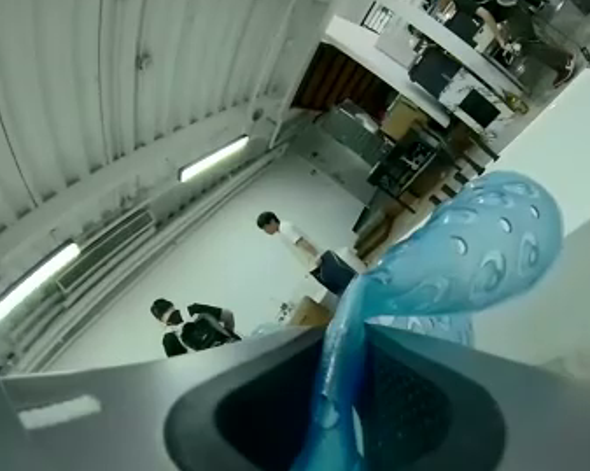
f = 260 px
**Question:** Is distance camera to point 140,302 smaller than 30 ft? Write 1 for yes and 0 for no.
**Answer:** 1

**Question:** Report the depth value at point 98,184.
**Answer:** 8.2 ft

**Question:** checking depth order, point 175,9 or point 273,144 nearer the camera?
**Answer:** point 175,9

**Question:** How far is point 335,32 from where the picture was taken?
**Answer:** 13.0 ft

**Question:** what depth is point 295,319 at
**Answer:** 12.1 ft

**Question:** Depth to point 492,42, please.
**Answer:** 7.5 ft

